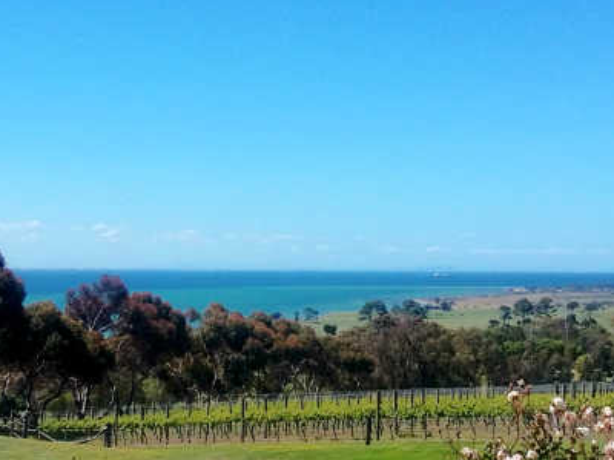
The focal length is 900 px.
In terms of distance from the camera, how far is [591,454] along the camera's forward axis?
4.19 metres

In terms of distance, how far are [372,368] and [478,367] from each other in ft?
19.2

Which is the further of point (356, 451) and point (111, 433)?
point (111, 433)

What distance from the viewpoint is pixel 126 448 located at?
2025 cm

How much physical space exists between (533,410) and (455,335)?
45708 mm

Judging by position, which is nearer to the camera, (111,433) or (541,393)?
(111,433)

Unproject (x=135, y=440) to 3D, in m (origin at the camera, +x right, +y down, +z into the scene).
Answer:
(-4.91, 6.06, 25.84)

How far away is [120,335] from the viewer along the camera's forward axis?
37.6m

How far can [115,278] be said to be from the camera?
3806cm

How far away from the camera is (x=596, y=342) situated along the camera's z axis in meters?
50.5

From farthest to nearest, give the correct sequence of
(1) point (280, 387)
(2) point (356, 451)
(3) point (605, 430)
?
(1) point (280, 387), (2) point (356, 451), (3) point (605, 430)

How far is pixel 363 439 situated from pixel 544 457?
729 inches

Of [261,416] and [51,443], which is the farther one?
[261,416]

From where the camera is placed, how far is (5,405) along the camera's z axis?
35.0 meters

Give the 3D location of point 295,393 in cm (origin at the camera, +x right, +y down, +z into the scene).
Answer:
(-50, 724, 3972)

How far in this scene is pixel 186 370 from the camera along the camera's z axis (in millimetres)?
42059

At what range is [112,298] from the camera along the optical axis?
3800cm

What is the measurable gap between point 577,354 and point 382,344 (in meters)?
10.3

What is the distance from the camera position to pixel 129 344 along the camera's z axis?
3760 centimetres

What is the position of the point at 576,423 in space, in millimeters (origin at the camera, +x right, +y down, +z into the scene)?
(1321, 952, 4363)

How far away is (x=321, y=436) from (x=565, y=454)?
66.9 ft

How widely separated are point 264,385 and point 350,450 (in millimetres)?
27197

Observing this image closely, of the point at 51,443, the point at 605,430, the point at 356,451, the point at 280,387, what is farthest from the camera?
the point at 280,387
